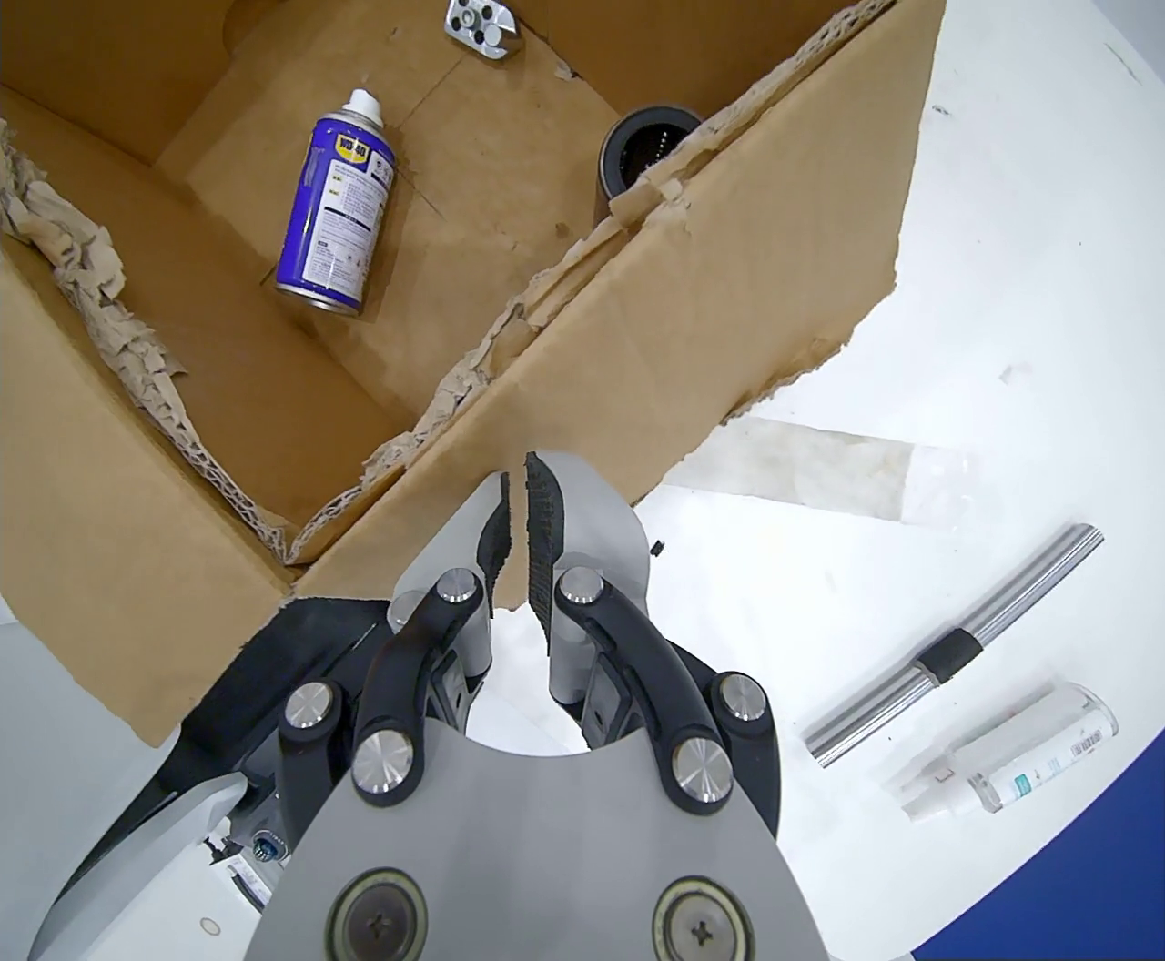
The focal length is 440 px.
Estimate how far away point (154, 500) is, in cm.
13.3
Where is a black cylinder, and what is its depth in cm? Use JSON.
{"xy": [638, 150], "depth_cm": 18.8}
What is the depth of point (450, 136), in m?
0.253
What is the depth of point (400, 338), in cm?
27.0
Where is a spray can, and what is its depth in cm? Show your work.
Pixel: (337, 209)
Opposite edges: (313, 305), (368, 92)
Span in the image = sqrt((368 - 313)^2 + (305 - 92)^2) = 220 px
Real span ≈ 12.0 cm
Depth = focal length * real span / span in the image = 440 * 12.0 / 220 = 24.0 cm
